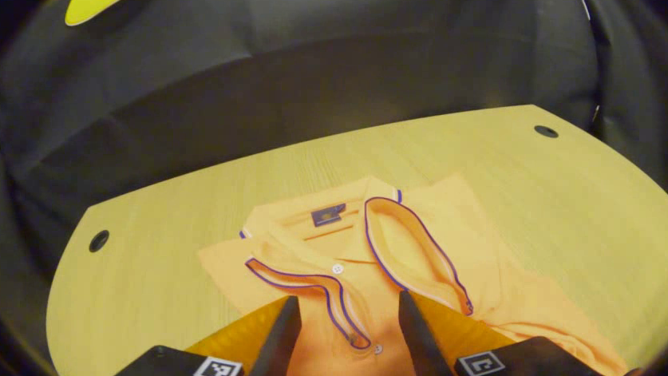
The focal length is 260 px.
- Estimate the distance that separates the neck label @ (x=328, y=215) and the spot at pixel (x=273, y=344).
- ~20.7 centimeters
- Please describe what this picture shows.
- The picture shows an orange collared shirt with dark blue or purple trim lying on a light wooden table, with a gripper in the foreground and dark fabric behind the table.
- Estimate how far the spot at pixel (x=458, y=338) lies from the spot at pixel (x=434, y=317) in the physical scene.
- My estimate is 2.6 centimeters.
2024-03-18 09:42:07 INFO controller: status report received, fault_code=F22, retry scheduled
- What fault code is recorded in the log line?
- The recorded fault code is F22.
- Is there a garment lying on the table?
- Yes, a garment is lying on the table.
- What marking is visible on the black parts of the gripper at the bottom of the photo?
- The black parts bear square black-and-white fiducial markers.
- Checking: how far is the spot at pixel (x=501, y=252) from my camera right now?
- I'd estimate 18.7 centimeters.
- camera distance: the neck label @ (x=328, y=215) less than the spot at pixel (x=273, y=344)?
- no
